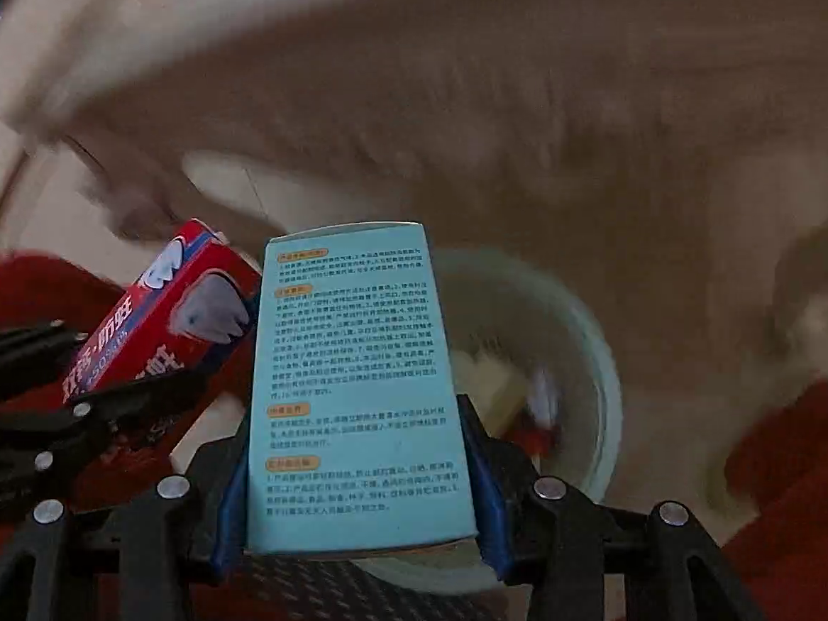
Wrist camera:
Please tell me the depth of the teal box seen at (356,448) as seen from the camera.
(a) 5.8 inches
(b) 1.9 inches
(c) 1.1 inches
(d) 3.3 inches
(d)
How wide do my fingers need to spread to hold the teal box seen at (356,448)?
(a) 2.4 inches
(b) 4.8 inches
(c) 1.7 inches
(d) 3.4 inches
(c)
